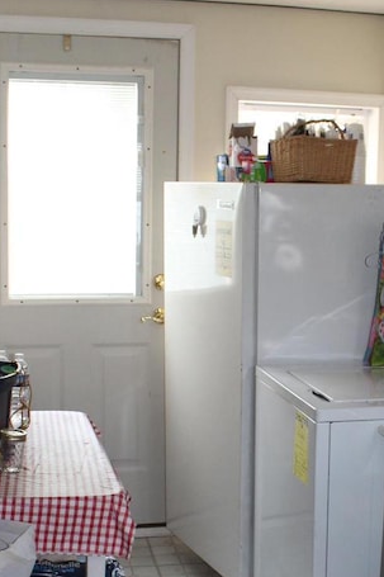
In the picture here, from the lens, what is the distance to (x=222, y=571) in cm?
357

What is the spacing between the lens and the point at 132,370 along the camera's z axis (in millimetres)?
4297

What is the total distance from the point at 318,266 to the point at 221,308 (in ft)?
1.27

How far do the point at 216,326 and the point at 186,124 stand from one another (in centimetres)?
107

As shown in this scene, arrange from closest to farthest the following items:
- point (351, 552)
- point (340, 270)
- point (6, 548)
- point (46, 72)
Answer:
1. point (6, 548)
2. point (351, 552)
3. point (340, 270)
4. point (46, 72)

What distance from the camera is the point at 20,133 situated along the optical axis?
13.7 ft

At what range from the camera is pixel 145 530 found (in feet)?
14.2

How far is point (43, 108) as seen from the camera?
4193mm

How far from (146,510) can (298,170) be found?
1767mm

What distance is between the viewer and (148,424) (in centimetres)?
432

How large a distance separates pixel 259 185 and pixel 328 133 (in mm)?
480

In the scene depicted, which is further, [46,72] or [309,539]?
[46,72]

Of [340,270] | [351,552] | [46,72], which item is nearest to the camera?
[351,552]

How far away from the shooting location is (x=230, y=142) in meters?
3.69

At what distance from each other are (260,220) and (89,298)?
121 cm

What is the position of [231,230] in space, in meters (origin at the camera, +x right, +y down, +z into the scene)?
(0.13, -0.20, 3.39)

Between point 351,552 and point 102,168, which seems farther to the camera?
point 102,168

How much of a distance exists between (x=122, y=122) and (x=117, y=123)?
0.07 ft

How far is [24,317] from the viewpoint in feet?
13.8

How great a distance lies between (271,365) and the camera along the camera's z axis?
3303mm

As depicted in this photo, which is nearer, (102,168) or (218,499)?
(218,499)

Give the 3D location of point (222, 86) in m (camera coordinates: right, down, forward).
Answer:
(0.13, -0.84, 4.23)

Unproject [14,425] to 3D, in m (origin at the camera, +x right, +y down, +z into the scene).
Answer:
(-0.51, 0.39, 2.90)
